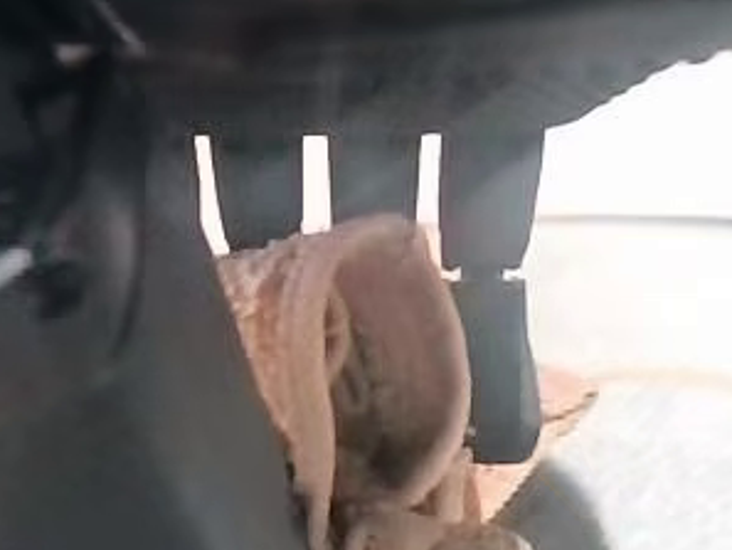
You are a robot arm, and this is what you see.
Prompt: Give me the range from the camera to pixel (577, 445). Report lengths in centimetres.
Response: The depth is 16.9 centimetres.

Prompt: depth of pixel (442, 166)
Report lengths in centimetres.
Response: Its depth is about 10.8 centimetres.

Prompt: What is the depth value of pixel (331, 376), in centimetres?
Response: Pixel (331, 376) sits about 10.0 centimetres away.

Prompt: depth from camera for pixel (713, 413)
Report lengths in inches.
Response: It's about 6.4 inches away.

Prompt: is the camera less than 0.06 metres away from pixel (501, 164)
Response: No

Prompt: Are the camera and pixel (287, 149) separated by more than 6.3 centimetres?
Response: Yes

